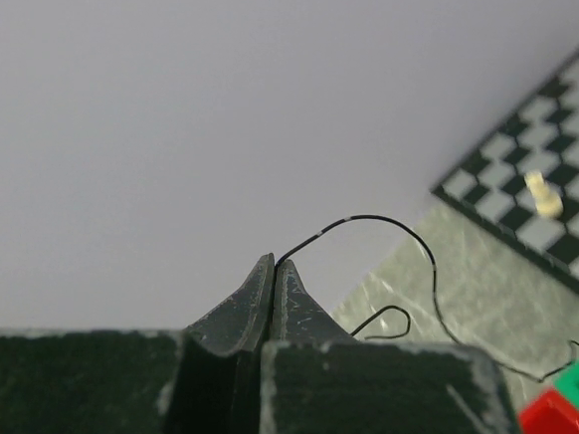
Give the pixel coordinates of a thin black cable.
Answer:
[411,231]

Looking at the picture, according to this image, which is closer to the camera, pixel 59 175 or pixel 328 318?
pixel 328 318

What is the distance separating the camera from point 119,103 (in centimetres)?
41.8

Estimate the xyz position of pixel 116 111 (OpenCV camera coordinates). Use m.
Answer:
(-0.186, -0.113, 0.421)

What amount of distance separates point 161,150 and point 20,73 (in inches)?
5.89

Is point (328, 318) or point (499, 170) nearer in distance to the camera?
point (328, 318)

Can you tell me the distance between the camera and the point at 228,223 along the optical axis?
510mm

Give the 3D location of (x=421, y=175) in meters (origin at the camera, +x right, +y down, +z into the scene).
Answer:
(0.193, -0.060, 0.566)

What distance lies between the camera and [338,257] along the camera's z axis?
58.1 centimetres

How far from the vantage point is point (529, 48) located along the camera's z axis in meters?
0.53

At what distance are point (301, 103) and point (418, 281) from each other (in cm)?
28.2

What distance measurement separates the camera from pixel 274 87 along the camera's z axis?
0.46 m

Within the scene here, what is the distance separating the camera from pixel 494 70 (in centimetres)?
53.0

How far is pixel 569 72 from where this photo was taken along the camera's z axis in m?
0.53

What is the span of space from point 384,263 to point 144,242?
0.34m

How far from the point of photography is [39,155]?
1.367 feet

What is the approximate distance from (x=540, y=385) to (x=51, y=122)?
0.55 m

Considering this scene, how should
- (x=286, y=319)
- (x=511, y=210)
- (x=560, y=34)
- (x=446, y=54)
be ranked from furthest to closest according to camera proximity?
(x=560, y=34)
(x=446, y=54)
(x=511, y=210)
(x=286, y=319)
